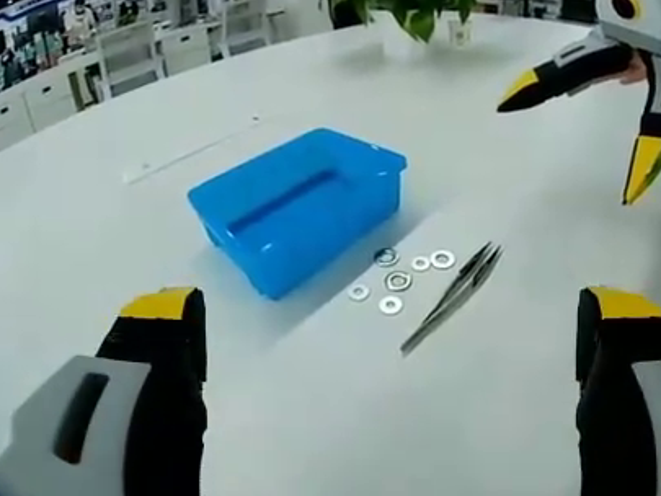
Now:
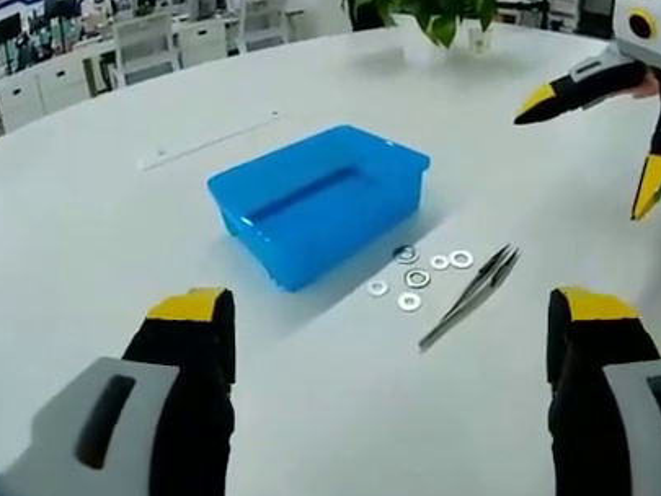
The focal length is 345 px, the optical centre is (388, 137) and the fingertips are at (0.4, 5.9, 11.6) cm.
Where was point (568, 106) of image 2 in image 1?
[553, 93]
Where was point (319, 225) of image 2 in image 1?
[294, 234]
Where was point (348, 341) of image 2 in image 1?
[331, 347]
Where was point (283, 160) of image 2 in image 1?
[261, 168]
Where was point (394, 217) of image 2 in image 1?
[373, 220]
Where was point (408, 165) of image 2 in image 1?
[386, 166]
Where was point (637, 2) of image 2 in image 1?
out of view
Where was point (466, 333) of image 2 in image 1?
[449, 335]
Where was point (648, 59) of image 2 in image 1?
[634, 41]
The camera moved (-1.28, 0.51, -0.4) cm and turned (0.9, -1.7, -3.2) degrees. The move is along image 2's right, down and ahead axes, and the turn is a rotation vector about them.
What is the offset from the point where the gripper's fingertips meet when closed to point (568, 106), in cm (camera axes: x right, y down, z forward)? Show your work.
Match in image 1: (553, 93)
Lens distortion: too large to triangulate
Estimated depth ≈ 28.5 cm
Right of the camera ≈ 16.5 cm
Down from the camera ≈ -2.9 cm
From the fingertips = (right, down, depth) − fingertips = (16.5, -2.9, 28.5) − (0.4, 5.9, 11.6) = (16.1, -8.8, 16.9) cm
Between the fingers? no
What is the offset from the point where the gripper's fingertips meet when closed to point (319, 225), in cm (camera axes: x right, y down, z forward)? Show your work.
Match in image 1: (294, 234)
Lens distortion: too large to triangulate
Estimated depth ≈ 22.5 cm
Right of the camera ≈ -4.7 cm
Down from the camera ≈ 6.0 cm
From the fingertips = (right, down, depth) − fingertips = (-4.7, 6.0, 22.5) − (0.4, 5.9, 11.6) = (-5.1, 0.1, 10.9) cm
Between the fingers? no
